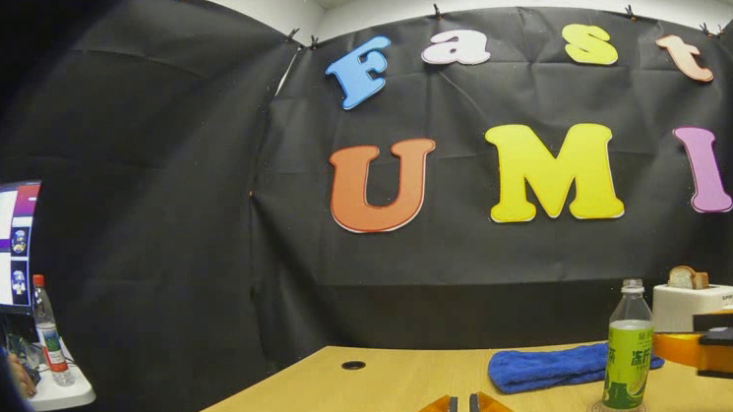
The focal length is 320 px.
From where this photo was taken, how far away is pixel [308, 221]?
0.881 metres
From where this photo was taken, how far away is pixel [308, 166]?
0.952 metres
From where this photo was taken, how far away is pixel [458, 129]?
0.803 metres
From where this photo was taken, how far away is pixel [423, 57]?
0.949 metres
